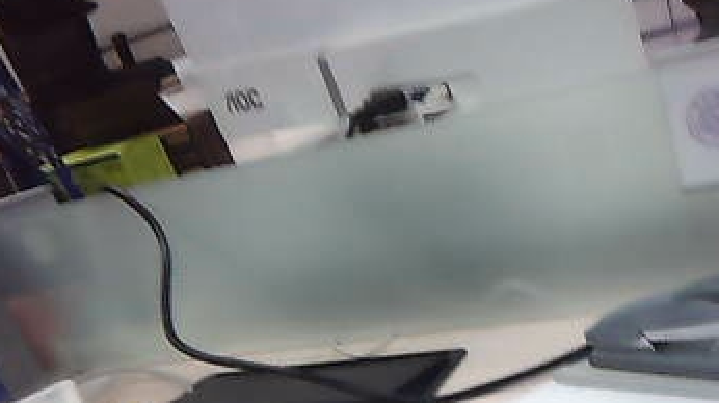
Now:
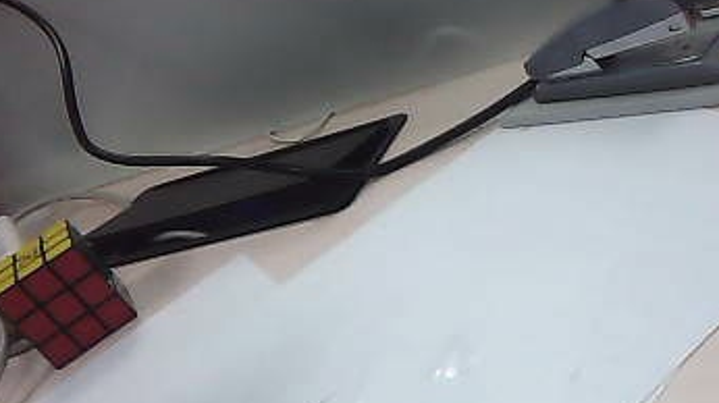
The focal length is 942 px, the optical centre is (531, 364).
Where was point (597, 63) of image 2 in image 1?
[651, 344]
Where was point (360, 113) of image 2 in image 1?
[423, 340]
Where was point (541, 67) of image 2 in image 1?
[599, 337]
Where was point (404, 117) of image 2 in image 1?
[463, 352]
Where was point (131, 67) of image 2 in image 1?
[221, 268]
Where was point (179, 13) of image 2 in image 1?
[277, 231]
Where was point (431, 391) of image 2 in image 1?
out of view
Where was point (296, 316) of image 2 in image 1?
out of view
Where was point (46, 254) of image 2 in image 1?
out of view
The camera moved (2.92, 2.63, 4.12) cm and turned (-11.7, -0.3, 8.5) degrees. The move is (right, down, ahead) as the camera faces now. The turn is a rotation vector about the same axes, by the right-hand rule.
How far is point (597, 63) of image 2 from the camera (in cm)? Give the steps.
Match in image 1: (651, 344)
Lens distortion: small
With the camera's turn undone = (651, 344) rotated by (11.7, 0.3, -8.5) degrees = (640, 130)
Parallax in y = 130 − 63 = 67 px
Pixels from centre = 130 − 364 = -234 px
Depth = (focal length × move down − pixels from centre × move ahead) / parallax = (942 × 2.63 − (-234) × 4.12) / 67 = (2477.46 − (-964.08)) / 67 = 3441.54 / 67 = 51.4 cm
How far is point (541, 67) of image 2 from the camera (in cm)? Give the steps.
Match in image 1: (599, 337)
Lens distortion: small
With the camera's turn undone = (599, 337) rotated by (11.7, 0.3, -8.5) degrees = (587, 131)
Parallax in y = 131 − 67 = 64 px
Pixels from centre = 131 − 364 = -233 px
Depth = (focal length × move down − pixels from centre × move ahead) / parallax = (942 × 2.63 − (-233) × 4.12) / 64 = (2477.46 − (-959.96)) / 64 = 3437.42 / 64 = 53.7 cm
